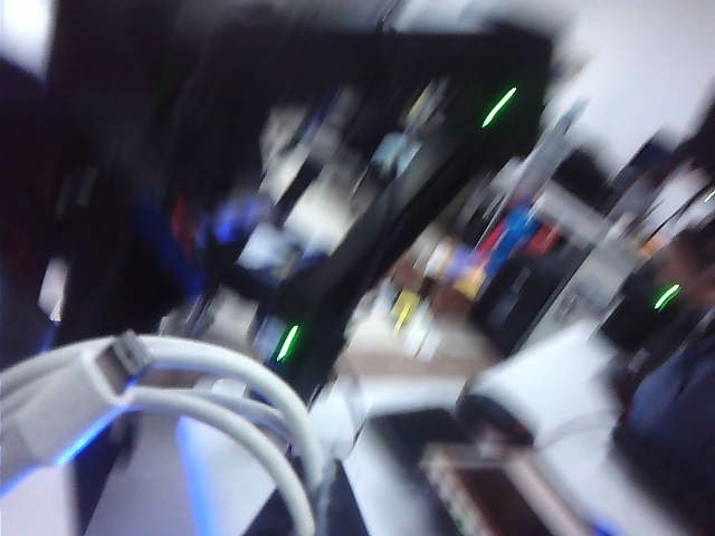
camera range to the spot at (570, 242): 258.6 cm
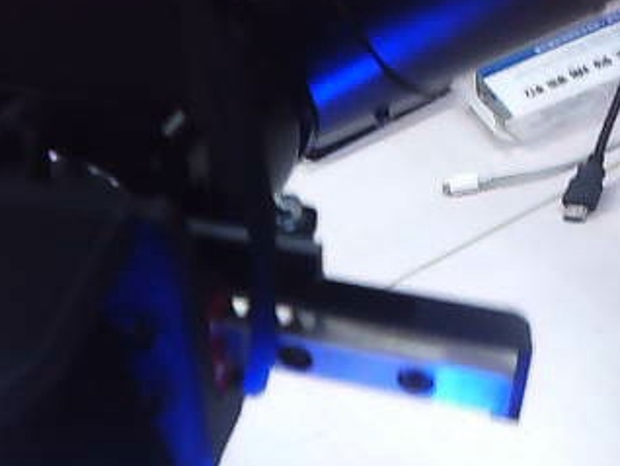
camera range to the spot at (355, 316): 14.2 cm
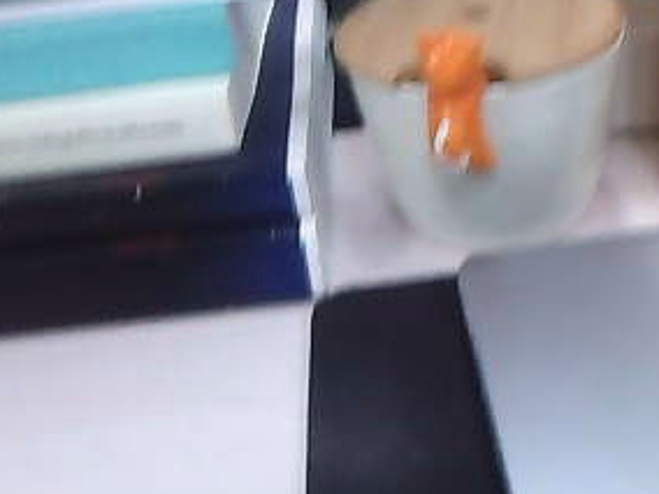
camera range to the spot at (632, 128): 45.2 cm
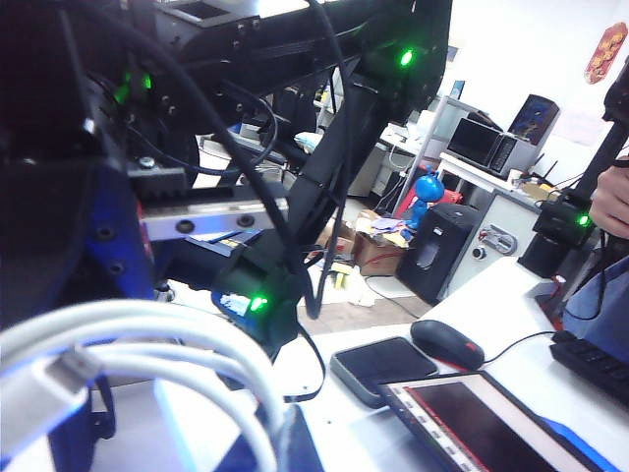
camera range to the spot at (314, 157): 44.0 cm
